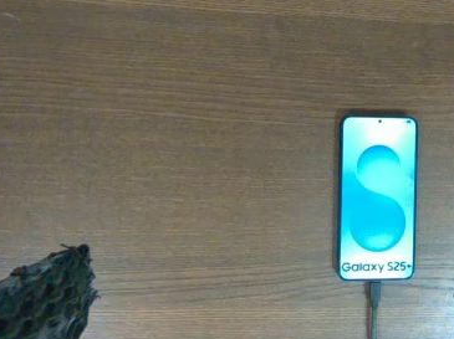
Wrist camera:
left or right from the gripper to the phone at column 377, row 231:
right
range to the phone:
388 millimeters
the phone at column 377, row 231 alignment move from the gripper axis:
right by 88 millimeters, then down by 183 millimeters
